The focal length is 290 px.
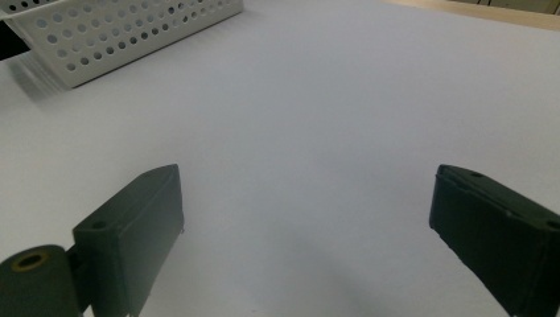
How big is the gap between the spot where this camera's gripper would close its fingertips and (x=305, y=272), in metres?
0.067

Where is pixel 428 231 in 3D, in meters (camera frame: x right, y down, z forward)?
(0.084, 0.041, 0.161)

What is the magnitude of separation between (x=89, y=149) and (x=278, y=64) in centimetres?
20.0

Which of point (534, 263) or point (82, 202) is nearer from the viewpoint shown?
point (534, 263)

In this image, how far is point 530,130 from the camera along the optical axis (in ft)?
0.672

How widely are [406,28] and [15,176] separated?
41.7cm

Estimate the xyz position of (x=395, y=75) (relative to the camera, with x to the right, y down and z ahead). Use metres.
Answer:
(0.111, -0.079, 0.271)

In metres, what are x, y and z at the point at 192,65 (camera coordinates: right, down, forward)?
(-0.101, -0.109, 0.332)

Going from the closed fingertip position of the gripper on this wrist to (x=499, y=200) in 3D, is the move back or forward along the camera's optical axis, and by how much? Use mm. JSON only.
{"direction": "back", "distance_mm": 41}

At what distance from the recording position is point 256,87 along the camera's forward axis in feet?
0.928

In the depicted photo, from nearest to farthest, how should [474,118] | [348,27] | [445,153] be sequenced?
[445,153] → [474,118] → [348,27]

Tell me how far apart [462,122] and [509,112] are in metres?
0.037

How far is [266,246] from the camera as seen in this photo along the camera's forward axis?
0.546 ft

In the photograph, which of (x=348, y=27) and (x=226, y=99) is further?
(x=348, y=27)

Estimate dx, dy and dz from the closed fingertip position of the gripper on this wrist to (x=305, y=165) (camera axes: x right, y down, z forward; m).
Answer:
(0.010, -0.004, 0.093)

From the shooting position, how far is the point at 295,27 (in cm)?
37.5

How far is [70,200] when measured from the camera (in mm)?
209

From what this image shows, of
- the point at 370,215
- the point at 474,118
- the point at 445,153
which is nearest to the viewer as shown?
the point at 370,215

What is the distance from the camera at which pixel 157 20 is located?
1.155ft

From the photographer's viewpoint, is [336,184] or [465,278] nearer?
[465,278]

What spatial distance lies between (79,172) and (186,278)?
0.140 meters

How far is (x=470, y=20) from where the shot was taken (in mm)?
335

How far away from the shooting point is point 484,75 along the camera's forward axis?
0.840 feet

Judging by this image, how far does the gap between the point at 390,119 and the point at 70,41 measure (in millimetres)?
331

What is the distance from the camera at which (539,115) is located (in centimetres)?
21.4

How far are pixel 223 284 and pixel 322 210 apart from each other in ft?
0.235

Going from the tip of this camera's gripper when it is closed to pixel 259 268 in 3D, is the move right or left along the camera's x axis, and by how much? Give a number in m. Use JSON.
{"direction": "left", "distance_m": 0.020}
